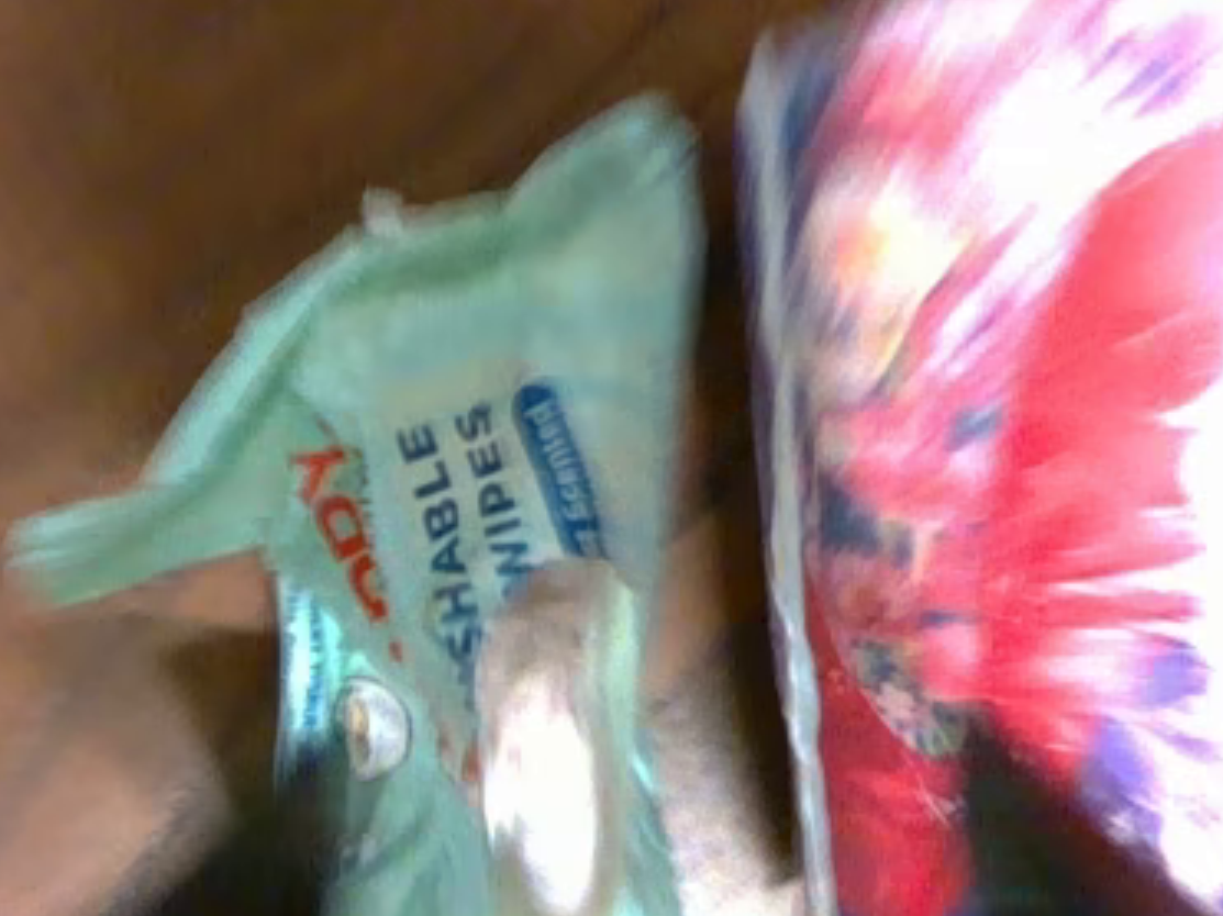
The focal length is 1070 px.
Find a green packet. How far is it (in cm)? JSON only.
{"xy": [417, 443], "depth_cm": 13.4}
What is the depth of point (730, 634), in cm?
15.2
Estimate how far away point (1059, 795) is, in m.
0.07
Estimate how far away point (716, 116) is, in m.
0.15
